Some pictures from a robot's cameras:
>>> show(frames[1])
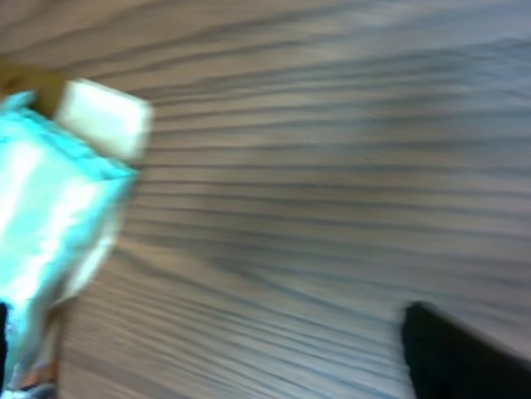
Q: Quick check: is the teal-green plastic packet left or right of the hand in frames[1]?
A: left
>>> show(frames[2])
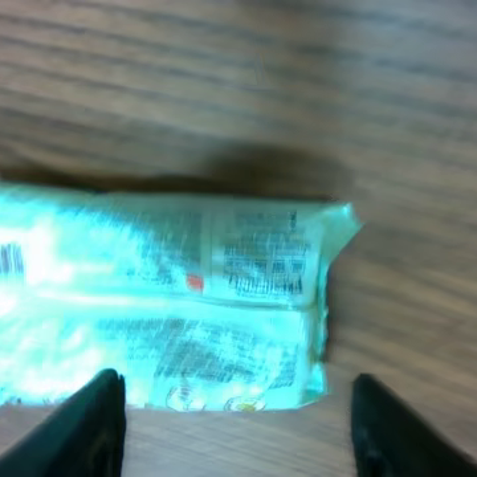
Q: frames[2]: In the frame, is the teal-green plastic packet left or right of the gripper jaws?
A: left
